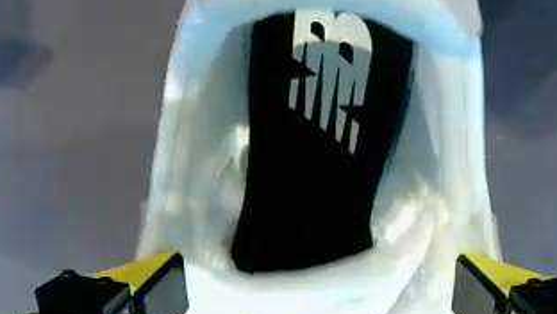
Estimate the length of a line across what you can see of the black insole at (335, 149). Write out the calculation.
True size: about 5.4 cm
Endpoints: (249, 141), (390, 154)
Size in the image = sqrt((390 - 249)^2 + (154 - 141)^2) = 142 px
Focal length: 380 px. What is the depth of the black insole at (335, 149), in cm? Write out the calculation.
Depth = focal length * true size / size in the image = 380 * 5.4 / 142 = 14.5 cm
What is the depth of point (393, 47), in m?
0.12
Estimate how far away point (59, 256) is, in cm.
22.4
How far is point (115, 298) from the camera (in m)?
0.07
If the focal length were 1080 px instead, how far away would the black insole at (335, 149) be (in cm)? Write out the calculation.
Depth = focal length * true size / size in the image = 1080 * 5.4 / 142 = 41.1 cm
